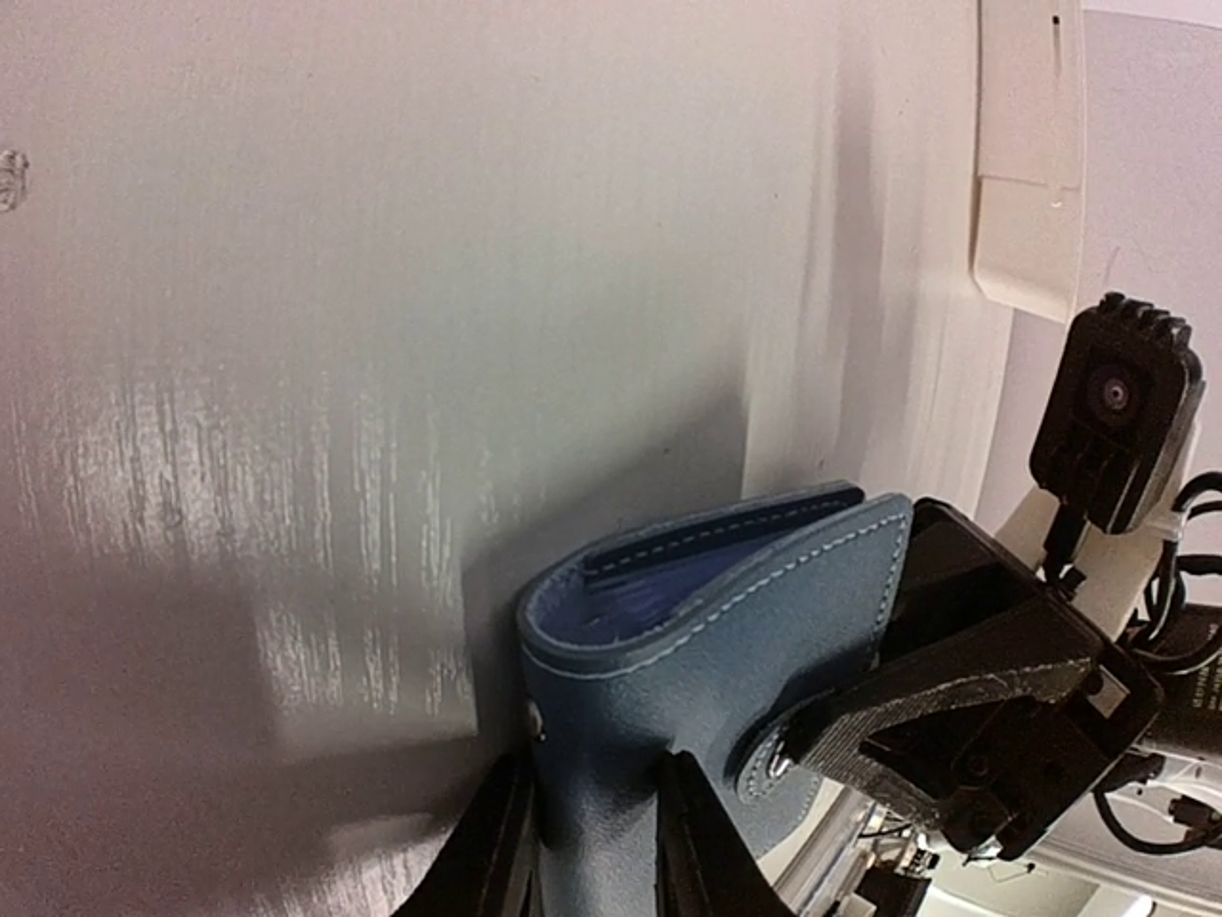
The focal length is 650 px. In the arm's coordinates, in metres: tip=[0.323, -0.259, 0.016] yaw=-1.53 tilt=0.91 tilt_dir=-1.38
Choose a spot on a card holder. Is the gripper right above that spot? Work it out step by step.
Card holder: pixel (707, 631)
Going straight down, the gripper lands at: (591, 784)
Gap right in the picture ≈ 0.008 m
Gap up in the picture ≈ 0.031 m
Picture right, in the arm's axes = (cos(yaw), sin(yaw)) = (cos(-1.53), sin(-1.53)) = (0.041, -0.999)
Picture up, in the arm's axes = (-sin(yaw), cos(yaw)) = (0.999, 0.041)
Move = gap right · picture right + gap up · picture up = 0.008 · (0.041, -0.999) + 0.031 · (0.999, 0.041) = (0.031, -0.007) m
Goal = tip + move = (0.323, -0.259) + (0.031, -0.007) = (0.354, -0.266) m
Length of the move = √(0.031² + (-0.007)²) = 0.032 m
Lined up (within 0.02 m)? 0.032 ≥ 0.02, so no
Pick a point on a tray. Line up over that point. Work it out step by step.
Tray: pixel (1028, 172)
Going straight down, the gripper lands at: (591, 784)
Gap right in the picture ≈ 0.333 m
Gap up in the picture ≈ 0.131 m
Picture right, in the arm's axes = (cos(yaw), sin(yaw)) = (cos(-1.53), sin(-1.53)) = (0.041, -0.999)
Picture up, in the arm's axes = (-sin(yaw), cos(yaw)) = (0.999, 0.041)
Move = gap right · picture right + gap up · picture up = 0.333 · (0.041, -0.999) + 0.131 · (0.999, 0.041) = (0.145, -0.327) m
Goal = tip + move = (0.323, -0.259) + (0.145, -0.327) = (0.468, -0.586) m
Length of the move = √(0.145² + (-0.327)²) = 0.358 m
Lined up already (within 0.02 m)? 0.358 ≥ 0.02, so no
